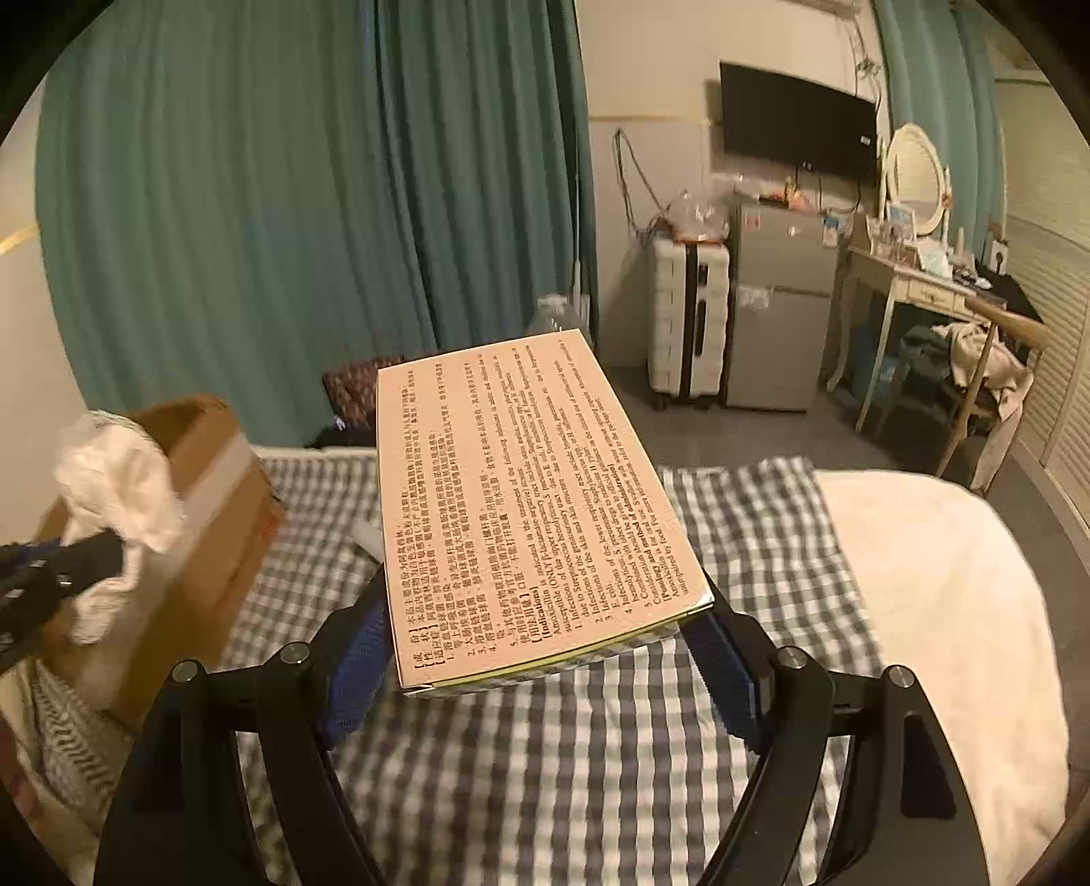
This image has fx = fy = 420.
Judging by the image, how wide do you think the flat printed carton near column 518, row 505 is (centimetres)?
Best guess: 6.7 centimetres.
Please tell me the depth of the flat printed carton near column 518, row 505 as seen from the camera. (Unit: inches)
3.8 inches or so.
